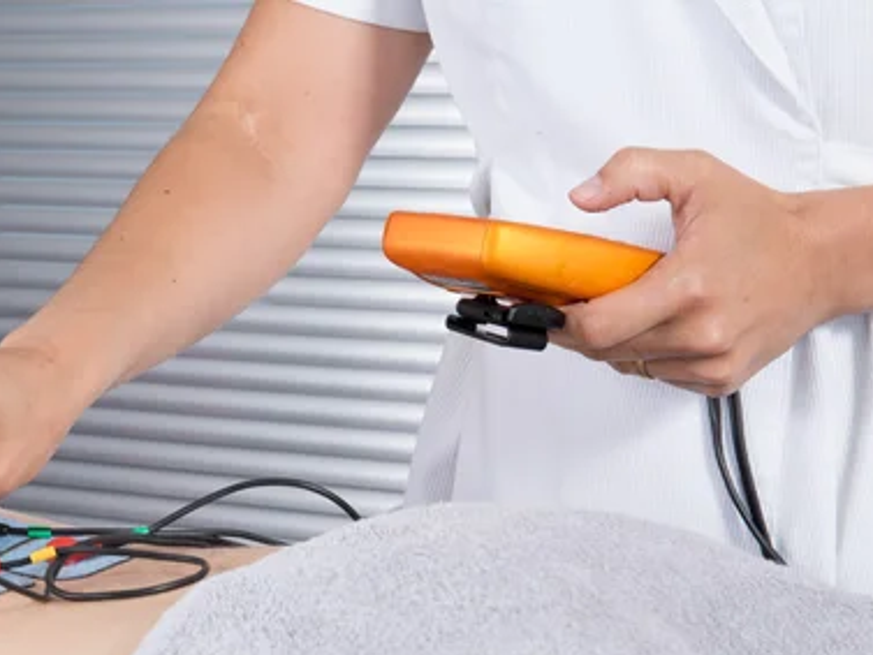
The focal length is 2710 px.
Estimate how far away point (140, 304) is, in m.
1.71
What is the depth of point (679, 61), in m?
1.55
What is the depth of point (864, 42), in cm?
147.8
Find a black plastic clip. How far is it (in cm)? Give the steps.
Position in the image: (505, 322)
Edge pixels: (448, 318), (561, 327)
Size in pixels = √((561 - 448)² + (327 - 318)²) = 113 px
True size ≈ 6.0 cm
Distance = focal length · true size / size in pixels = 2710 · 6.0 / 113 = 143.9 cm
